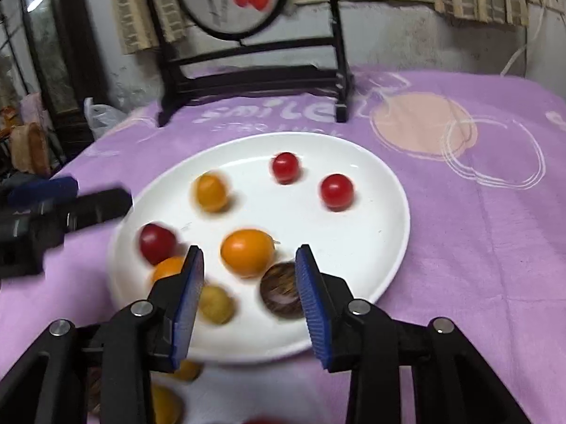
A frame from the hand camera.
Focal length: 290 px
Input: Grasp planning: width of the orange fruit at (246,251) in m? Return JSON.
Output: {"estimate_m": 0.039}
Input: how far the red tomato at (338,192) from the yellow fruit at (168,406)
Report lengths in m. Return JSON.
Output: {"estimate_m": 0.205}
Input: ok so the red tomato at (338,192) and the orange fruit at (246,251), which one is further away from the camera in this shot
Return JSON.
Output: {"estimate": "red tomato"}
